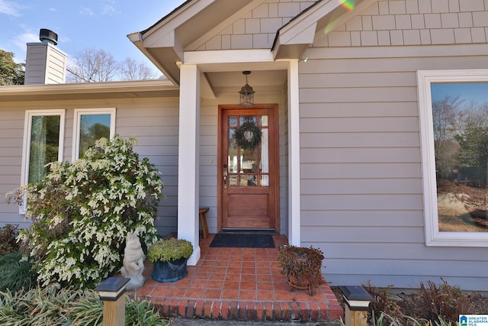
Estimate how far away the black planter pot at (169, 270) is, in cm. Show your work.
Opposite edges: (152, 272), (187, 269)
Actual size ≈ 35.1 cm
Size in the image = sqrt((187 - 152)^2 + (272 - 269)^2) = 35 px
Focal length ≈ 230 px
Distance from the camera = focal length * actual size / size in the image = 230 * 35.1 / 35 = 230.7 cm
